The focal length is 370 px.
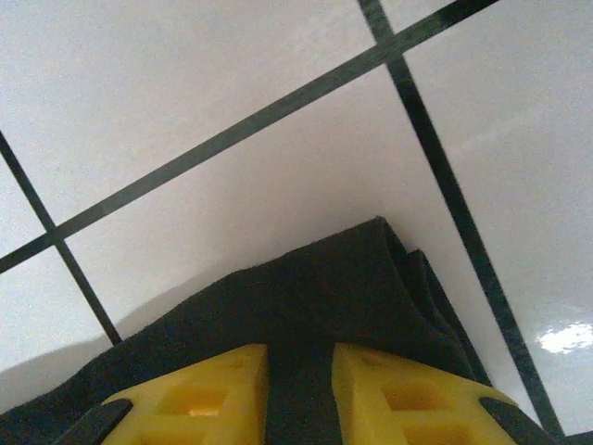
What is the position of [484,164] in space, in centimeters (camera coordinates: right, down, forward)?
(3.9, -1.3, 7.6)

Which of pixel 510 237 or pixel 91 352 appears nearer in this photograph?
pixel 510 237

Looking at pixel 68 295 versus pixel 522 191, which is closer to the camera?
pixel 522 191

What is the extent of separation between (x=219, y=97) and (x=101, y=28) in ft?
0.109

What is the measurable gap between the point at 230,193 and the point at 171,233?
0.065 feet

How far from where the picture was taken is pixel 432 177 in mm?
79

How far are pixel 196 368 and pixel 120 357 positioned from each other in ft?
0.135

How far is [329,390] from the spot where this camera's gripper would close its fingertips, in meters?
0.011

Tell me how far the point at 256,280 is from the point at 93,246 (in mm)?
48

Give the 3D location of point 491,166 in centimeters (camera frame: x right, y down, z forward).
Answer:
(4.1, -1.3, 7.6)

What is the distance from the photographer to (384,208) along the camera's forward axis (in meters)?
0.082

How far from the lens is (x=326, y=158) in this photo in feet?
0.269

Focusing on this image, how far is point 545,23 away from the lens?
6.8 centimetres

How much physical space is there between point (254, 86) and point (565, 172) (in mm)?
68

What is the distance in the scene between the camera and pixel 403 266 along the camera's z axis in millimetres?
81

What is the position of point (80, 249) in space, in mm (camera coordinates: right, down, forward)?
(-60, 7, 101)

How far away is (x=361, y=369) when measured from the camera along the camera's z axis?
0.073 m

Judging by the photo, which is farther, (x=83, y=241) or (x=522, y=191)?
(x=83, y=241)

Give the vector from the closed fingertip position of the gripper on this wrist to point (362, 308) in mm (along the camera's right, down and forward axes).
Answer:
(13, -16, -10)

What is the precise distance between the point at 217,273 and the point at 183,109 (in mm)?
41

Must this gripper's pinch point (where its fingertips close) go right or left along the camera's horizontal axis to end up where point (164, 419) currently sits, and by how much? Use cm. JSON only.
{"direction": "left", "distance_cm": 2.3}

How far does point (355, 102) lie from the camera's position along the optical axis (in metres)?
0.078

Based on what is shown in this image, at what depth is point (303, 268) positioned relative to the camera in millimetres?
87

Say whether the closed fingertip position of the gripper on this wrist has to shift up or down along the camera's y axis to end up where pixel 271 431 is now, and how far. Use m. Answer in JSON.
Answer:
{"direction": "down", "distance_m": 0.023}

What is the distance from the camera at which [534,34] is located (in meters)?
0.069
